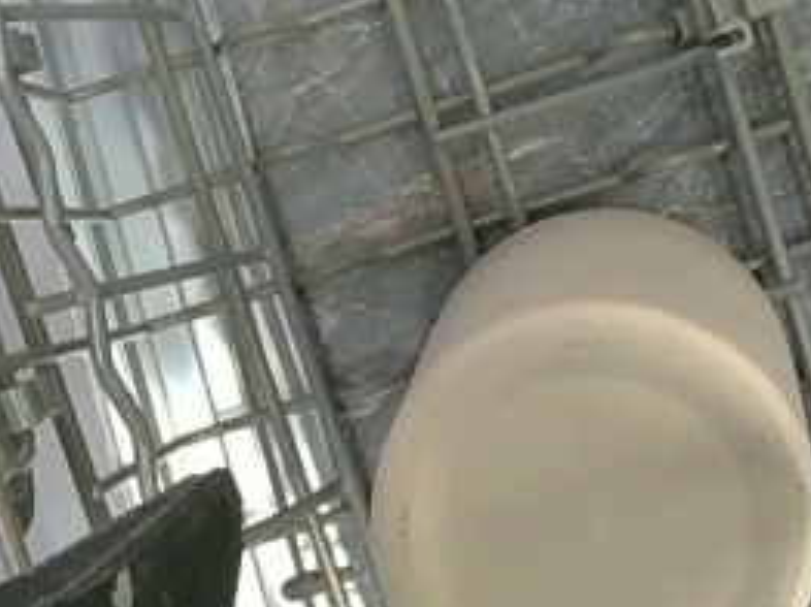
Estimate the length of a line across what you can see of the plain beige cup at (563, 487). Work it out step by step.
Actual span ≈ 5.8 cm
Edges: (372, 530), (808, 433)
Span in the image = √((808 − 372)² + (530 − 433)²) = 447 px
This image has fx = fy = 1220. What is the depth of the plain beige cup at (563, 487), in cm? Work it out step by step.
Distance = focal length × actual span ÷ span in the image = 1220 × 5.8 ÷ 447 = 15.8 cm
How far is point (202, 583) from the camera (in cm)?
13.4
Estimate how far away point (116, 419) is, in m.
0.263
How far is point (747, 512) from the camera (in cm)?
15.7
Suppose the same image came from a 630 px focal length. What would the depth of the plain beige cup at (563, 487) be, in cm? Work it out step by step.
Distance = focal length × actual span ÷ span in the image = 630 × 5.8 ÷ 447 = 8.2 cm
